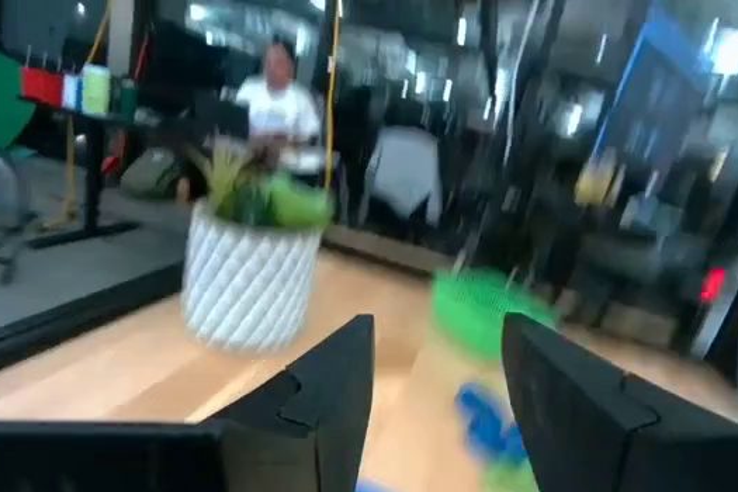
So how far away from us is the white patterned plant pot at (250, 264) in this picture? approx. 42.7 cm
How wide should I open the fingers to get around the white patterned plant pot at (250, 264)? approx. 12.6 cm
